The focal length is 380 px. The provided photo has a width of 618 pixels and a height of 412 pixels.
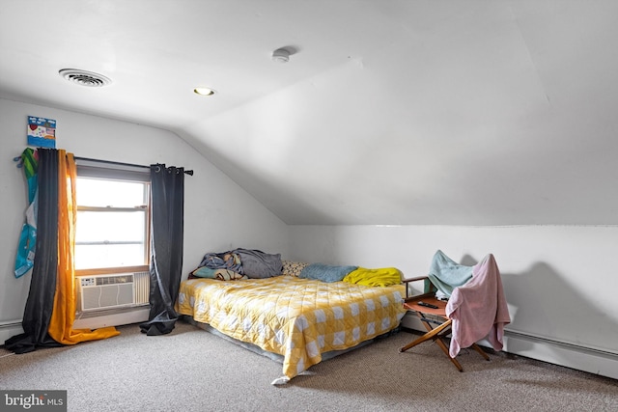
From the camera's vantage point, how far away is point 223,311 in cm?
351

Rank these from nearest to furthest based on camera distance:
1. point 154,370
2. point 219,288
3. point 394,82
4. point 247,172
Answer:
point 394,82, point 154,370, point 219,288, point 247,172

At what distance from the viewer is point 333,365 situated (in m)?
3.00

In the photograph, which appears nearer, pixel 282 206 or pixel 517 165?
pixel 517 165

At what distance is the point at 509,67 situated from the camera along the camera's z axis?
80.0 inches

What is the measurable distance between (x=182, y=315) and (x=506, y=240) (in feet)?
11.3

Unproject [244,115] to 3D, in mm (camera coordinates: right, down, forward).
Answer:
(-587, -829, 3480)

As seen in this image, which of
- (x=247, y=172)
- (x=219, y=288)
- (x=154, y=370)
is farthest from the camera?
(x=247, y=172)

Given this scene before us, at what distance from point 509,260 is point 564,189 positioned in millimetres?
834

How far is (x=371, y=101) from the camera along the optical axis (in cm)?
268

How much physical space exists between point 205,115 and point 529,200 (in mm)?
2929

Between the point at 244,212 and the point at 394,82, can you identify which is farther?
the point at 244,212

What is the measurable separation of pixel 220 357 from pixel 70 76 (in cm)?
246

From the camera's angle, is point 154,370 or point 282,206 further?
point 282,206

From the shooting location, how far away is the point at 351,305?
3.26m

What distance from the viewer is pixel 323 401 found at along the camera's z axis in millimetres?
2410

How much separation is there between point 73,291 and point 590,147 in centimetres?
425

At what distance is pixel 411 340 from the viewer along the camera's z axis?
142 inches

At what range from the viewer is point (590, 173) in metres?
2.48

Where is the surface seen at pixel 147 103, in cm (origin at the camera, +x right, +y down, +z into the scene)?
(-144, -91, 340)

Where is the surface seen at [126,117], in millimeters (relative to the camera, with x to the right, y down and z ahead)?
(-1863, -905, 3879)

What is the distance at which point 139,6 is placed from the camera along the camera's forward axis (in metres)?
1.87

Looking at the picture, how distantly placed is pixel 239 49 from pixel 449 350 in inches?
103
